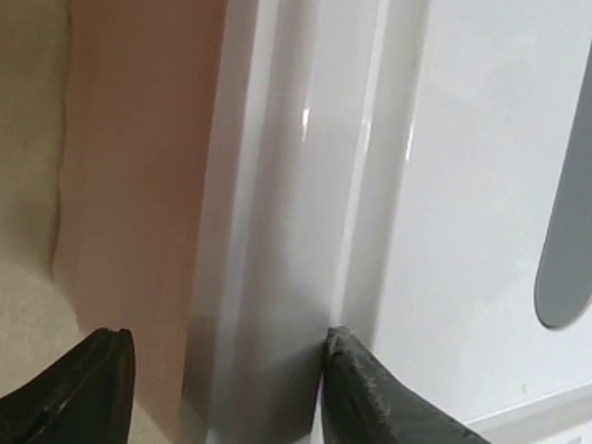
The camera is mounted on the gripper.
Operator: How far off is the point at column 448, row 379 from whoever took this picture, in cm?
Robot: 17.0
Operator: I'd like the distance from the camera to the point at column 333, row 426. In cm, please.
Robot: 12.4
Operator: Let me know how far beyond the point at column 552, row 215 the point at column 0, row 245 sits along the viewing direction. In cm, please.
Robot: 6.7
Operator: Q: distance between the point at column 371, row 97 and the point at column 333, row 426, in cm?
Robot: 5.8
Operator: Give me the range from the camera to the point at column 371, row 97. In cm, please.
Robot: 12.6
